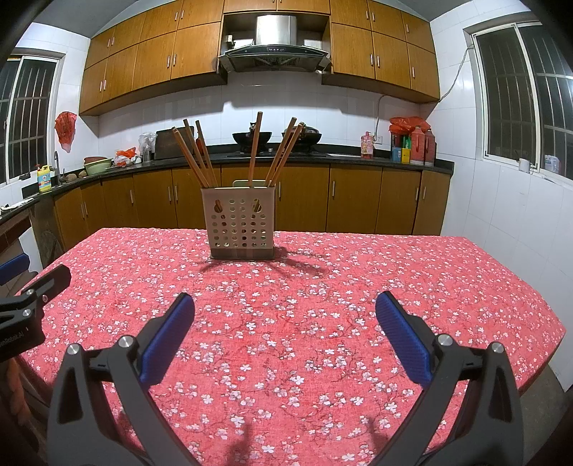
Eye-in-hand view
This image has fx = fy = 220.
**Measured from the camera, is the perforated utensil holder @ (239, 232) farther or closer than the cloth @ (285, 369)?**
farther

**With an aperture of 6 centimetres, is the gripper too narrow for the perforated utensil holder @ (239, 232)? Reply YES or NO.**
YES

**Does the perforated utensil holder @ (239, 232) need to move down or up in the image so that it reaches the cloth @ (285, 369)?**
down

